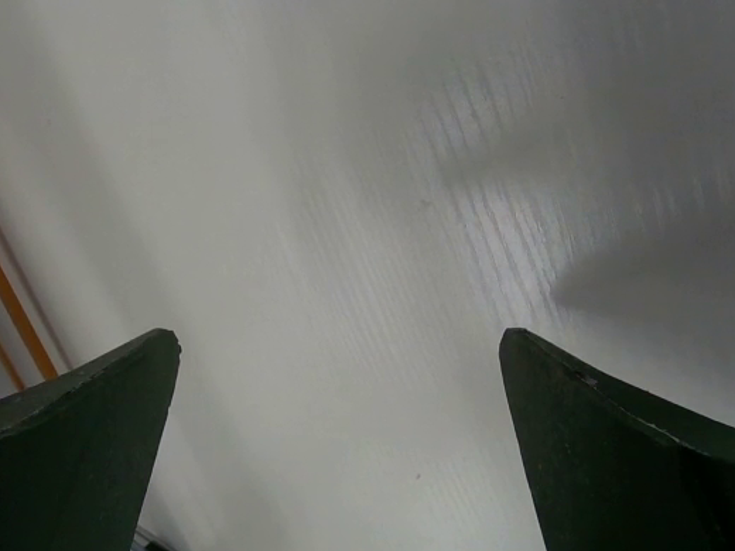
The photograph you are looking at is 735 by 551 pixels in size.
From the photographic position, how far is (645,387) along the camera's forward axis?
0.147 m

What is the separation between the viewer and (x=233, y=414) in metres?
0.327

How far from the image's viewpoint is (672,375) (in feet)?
0.462

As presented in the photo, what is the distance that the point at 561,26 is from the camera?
12.0 centimetres

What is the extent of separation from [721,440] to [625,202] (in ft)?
0.218

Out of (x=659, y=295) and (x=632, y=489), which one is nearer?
(x=632, y=489)

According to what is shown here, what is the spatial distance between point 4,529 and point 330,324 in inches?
6.06

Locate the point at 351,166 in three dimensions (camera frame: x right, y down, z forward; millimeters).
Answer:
(-5, -35, 178)

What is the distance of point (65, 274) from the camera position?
41.6cm

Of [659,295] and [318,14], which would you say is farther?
[318,14]

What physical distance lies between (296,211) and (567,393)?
0.128m

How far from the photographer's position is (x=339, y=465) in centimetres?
27.1

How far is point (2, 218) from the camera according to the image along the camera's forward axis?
466mm

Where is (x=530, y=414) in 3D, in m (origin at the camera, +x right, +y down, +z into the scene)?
(0.037, 0.032, 0.129)

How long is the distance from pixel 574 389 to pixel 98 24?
0.800 ft

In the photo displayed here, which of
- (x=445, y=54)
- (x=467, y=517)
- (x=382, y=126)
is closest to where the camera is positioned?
(x=445, y=54)

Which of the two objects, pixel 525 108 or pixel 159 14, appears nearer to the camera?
pixel 525 108

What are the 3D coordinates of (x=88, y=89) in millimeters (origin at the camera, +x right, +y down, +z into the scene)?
(-139, -92, 267)

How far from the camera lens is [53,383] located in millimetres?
101

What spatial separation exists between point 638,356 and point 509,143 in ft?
0.210

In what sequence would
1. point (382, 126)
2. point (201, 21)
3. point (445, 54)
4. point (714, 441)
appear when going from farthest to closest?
point (201, 21) > point (382, 126) > point (445, 54) > point (714, 441)

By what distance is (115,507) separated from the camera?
11.0 cm

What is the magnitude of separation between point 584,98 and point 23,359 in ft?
2.170
